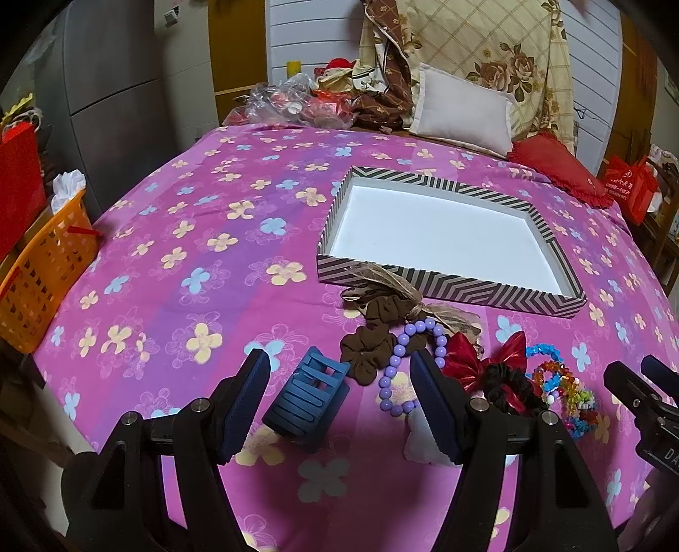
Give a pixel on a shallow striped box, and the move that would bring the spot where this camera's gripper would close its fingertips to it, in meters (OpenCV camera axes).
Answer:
(446,289), offset (0.104, -0.031, 0.111)

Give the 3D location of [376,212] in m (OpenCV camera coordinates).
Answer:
(0.051, -0.103, 0.358)

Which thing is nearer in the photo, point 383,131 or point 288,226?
point 288,226

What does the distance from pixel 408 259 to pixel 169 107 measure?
1754 millimetres

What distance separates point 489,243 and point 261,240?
0.312 m

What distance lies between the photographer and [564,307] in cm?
22.2

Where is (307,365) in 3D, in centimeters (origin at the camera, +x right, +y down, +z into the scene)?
(-2.1, 5.2, 16.4)

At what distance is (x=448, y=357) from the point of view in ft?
0.640

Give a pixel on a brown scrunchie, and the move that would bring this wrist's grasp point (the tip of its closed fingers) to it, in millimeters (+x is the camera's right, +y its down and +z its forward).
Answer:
(366,352), offset (21, 17, 67)

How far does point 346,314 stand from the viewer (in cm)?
24.5

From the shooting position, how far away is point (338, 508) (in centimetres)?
13.2

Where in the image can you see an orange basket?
(43, 271)

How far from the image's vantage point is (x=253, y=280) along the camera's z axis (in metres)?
0.273

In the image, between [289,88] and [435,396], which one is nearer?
[435,396]

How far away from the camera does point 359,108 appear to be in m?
0.790

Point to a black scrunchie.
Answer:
(509, 389)

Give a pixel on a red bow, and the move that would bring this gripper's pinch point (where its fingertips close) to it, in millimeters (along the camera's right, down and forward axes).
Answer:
(475, 359), offset (110, 25, 55)

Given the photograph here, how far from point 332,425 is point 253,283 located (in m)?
0.167

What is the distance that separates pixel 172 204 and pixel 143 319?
0.272m

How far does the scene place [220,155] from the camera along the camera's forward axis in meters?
0.538

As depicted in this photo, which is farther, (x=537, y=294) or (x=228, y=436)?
(x=537, y=294)

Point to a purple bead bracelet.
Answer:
(401, 364)

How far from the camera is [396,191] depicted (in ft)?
1.320
